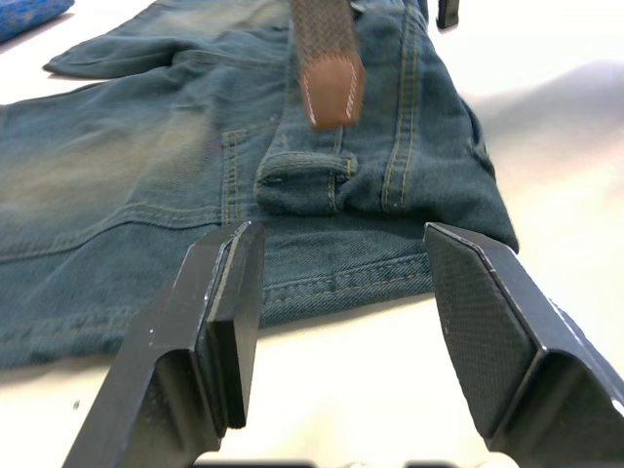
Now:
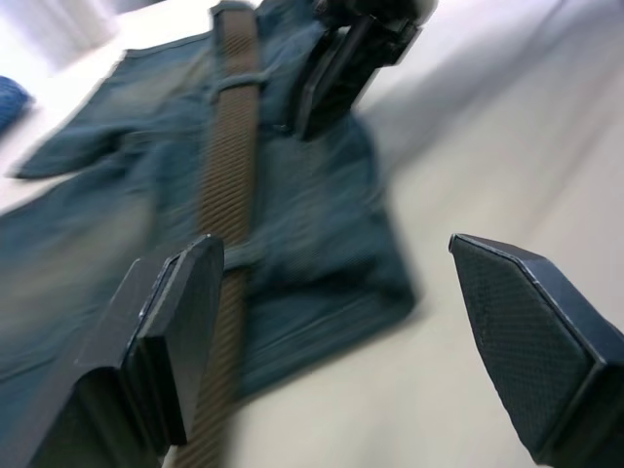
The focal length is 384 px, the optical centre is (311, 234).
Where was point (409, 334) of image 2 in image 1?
hidden
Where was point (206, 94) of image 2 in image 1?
[276, 34]
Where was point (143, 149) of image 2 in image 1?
[202, 70]
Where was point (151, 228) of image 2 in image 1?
[208, 144]
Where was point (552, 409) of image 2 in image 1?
on the gripper
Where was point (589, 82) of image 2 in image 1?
out of view
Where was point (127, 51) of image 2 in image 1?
out of view
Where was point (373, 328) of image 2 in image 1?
hidden
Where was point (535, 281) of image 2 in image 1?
on the gripper
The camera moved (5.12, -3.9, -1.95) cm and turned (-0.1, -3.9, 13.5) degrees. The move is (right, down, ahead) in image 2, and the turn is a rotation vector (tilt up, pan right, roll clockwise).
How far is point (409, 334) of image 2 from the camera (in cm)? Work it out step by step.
In image 1: hidden, so can't triangulate
Estimated depth ≈ 16.2 cm
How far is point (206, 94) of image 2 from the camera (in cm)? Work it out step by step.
In image 1: (276, 34)
Lens distortion: small
Without the rotation = (276, 34) rotated by (0.1, 3.9, -13.5) degrees = (257, 45)
Shift in x = 257 - 206 = 51 px
Pixels from centre = 257 - 311 = -54 px
Depth = (focal length · move right - pixels from centre · move ahead) / shift = (384 · 5.12 - (-54) · (-1.95)) / 51 = (1966.08 - 105.3) / 51 = 1860.78 / 51 = 36.5 cm
